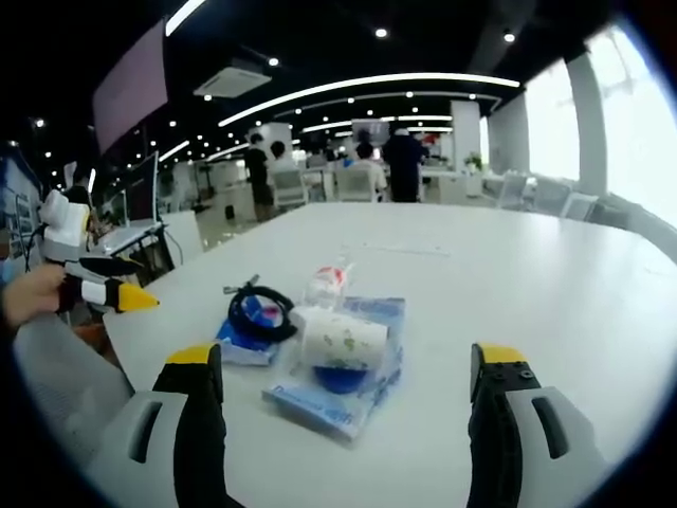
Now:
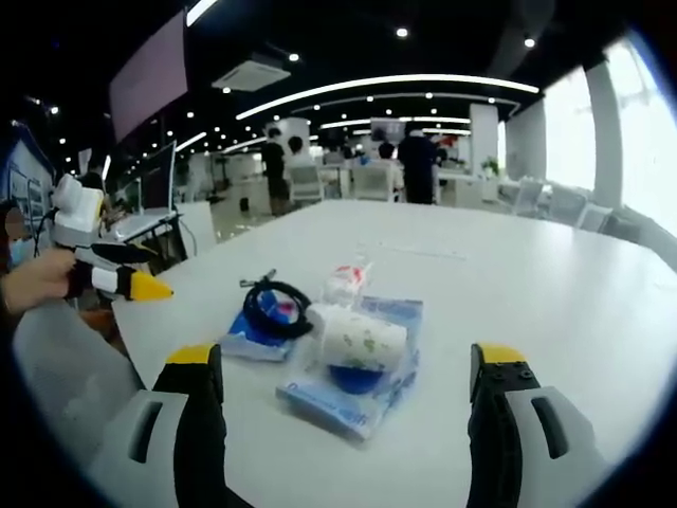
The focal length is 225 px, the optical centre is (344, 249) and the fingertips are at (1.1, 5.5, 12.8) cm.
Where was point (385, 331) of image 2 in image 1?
[365, 330]
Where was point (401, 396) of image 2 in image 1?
[386, 394]
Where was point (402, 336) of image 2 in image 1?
[382, 333]
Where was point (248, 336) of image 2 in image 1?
[233, 341]
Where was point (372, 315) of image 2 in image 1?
[354, 315]
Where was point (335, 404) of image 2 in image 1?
[321, 405]
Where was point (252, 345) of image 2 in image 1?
[238, 350]
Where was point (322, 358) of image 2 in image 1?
[304, 359]
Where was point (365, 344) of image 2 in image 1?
[345, 344]
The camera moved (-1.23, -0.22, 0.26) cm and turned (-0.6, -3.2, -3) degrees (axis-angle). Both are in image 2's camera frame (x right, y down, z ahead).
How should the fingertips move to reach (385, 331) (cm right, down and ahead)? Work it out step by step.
Same point in image 1: (365, 330)
Lens distortion: too large to triangulate
Depth by eye ≈ 21.1 cm
Right of the camera ≈ 4.1 cm
Down from the camera ≈ 8.2 cm
From the fingertips = (right, down, depth) - fingertips = (4.1, 8.2, 21.1) - (1.1, 5.5, 12.8) = (3.0, 2.7, 8.3) cm
Would closing now pinch that exact spot? no
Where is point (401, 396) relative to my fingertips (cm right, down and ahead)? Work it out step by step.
Same point in image 1: (386, 394)
Lens distortion: too large to triangulate
Depth by eye ≈ 19.4 cm
Right of the camera ≈ 6.0 cm
Down from the camera ≈ 15.5 cm
From the fingertips = (right, down, depth) - fingertips = (6.0, 15.5, 19.4) - (1.1, 5.5, 12.8) = (4.9, 10.0, 6.6) cm
Would closing now pinch that exact spot? no
